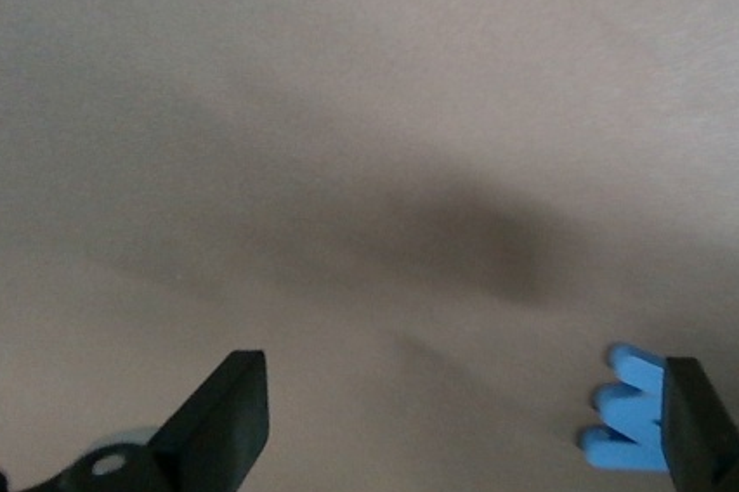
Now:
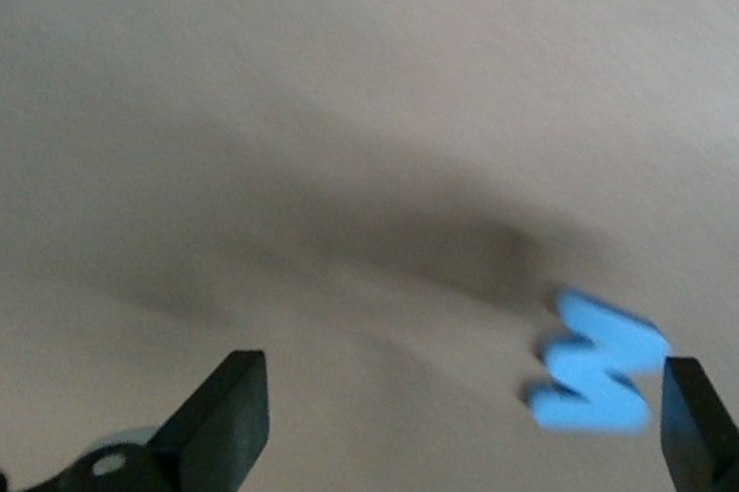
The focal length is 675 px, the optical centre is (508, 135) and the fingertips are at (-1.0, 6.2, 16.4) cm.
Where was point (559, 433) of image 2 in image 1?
[610, 472]
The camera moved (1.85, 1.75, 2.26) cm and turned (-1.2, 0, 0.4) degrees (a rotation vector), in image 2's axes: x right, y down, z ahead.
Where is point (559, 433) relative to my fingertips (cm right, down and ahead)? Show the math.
Same point in image 1: (610, 472)
Lens distortion: small
With the camera's turn undone = (610, 472) rotated by (1.2, 0, -0.4) degrees = (611, 454)
Disparity in x = 611 − 559 = 52 px
Pixels from centre = 611 − 508 = 103 px
Depth = (focal length × move right − pixels from centre × move ahead) / disparity = (675 × 1.85 − 103 × 2.26) / 52 = (1248.75 − 232.78) / 52 = 1015.97 / 52 = 19.5 cm
Right of the camera = (x − centre x) × depth / focal length = (559 − 508) × 19.5 / 675 = 1.5 cm
Down from the camera = (y − centre y) × depth / focal length = (433 − 135) × 19.5 / 675 = 8.6 cm
From the fingertips = (right, down, depth) − fingertips = (1.5, 8.6, 19.5) − (-1.0, 6.2, 16.4) = (2.5, 2.4, 3.1) cm
Between the fingers? no
